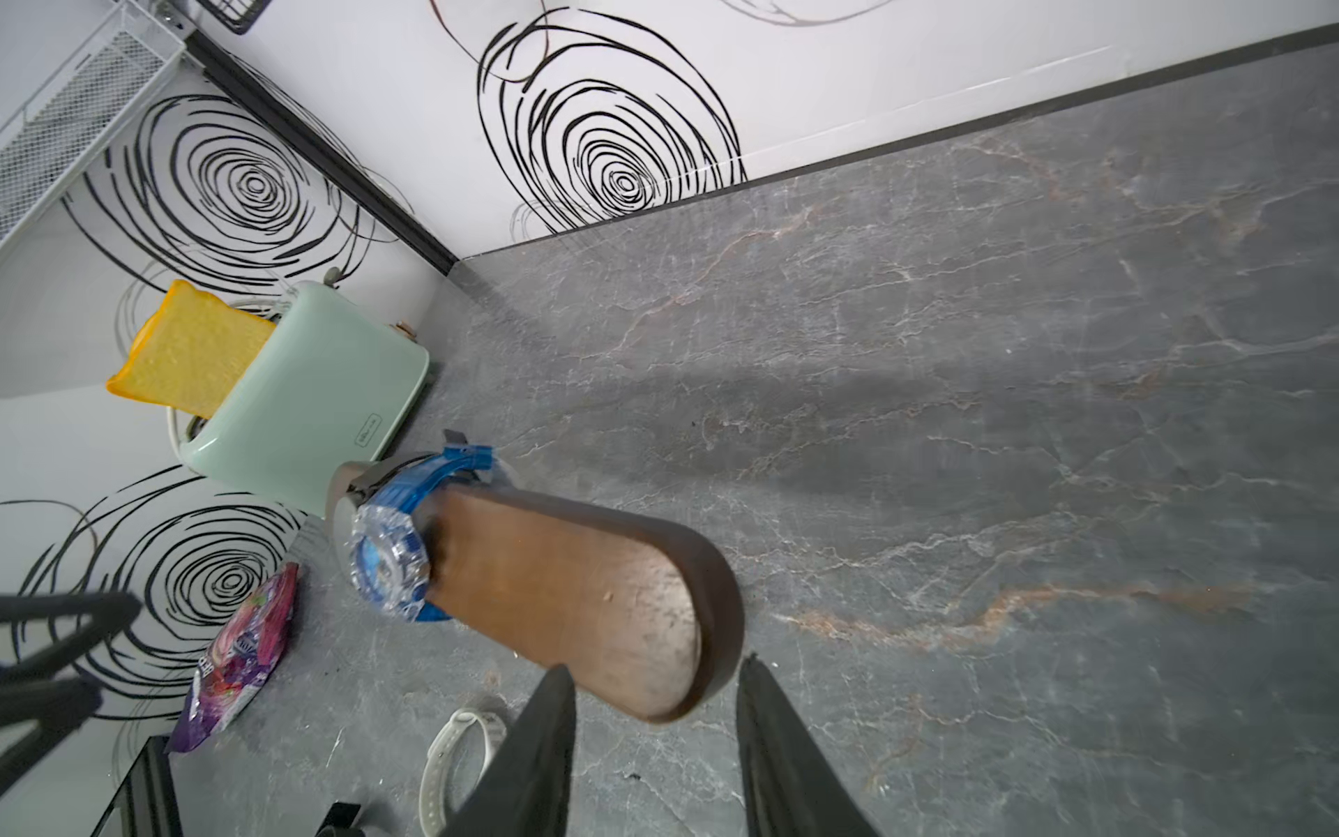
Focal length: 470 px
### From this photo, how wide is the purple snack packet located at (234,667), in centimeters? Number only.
7.2

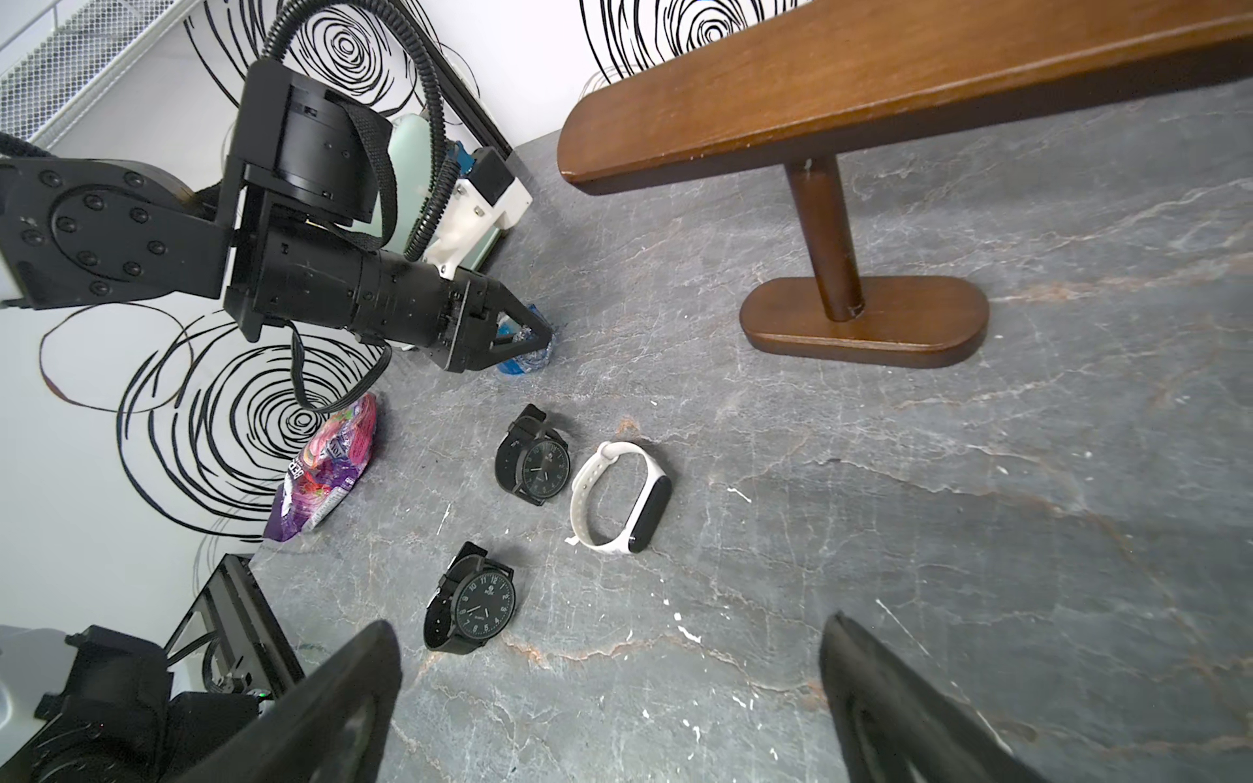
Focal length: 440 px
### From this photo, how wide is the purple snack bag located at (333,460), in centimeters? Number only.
6.8

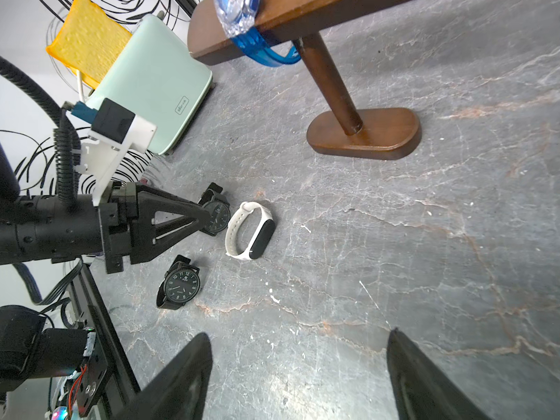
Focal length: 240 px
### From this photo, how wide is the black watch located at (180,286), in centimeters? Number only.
4.1

